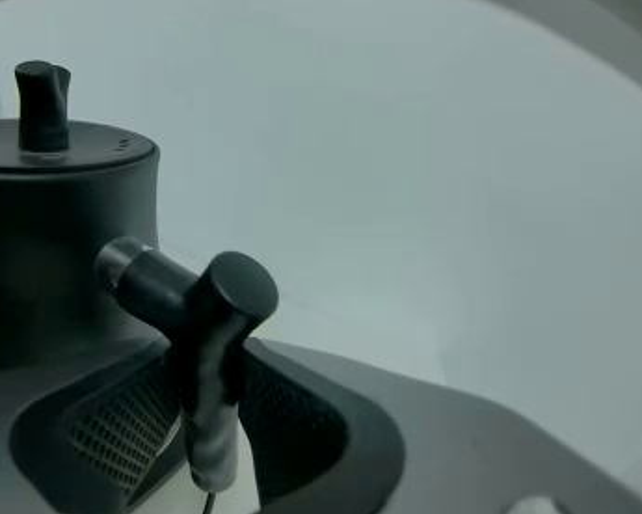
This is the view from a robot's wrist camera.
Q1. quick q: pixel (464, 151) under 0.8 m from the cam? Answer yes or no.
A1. yes

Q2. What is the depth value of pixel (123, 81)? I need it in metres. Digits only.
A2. 0.382

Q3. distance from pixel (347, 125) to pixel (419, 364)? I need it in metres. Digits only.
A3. 0.404

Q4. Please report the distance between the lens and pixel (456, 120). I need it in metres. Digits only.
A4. 0.392

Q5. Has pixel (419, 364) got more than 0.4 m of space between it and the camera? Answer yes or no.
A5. yes

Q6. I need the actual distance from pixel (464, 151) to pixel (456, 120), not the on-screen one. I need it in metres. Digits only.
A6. 0.047

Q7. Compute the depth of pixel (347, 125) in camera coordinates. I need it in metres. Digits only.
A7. 0.404

